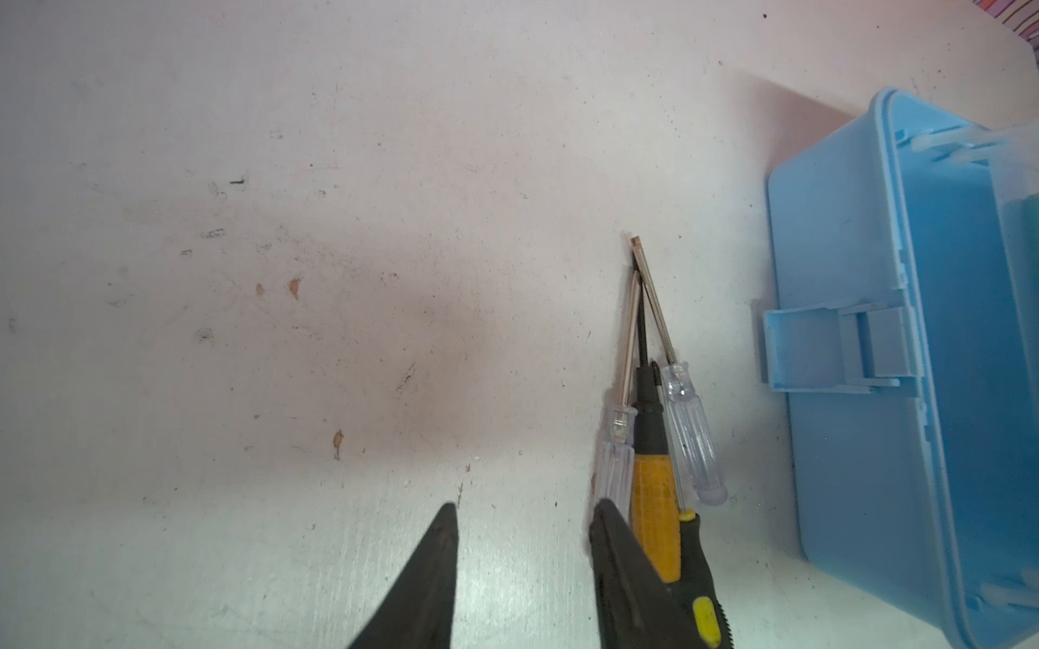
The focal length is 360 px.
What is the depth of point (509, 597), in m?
0.165
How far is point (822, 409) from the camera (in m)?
0.215
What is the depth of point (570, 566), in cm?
17.6
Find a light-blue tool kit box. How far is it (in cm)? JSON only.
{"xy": [903, 325], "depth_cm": 17.6}
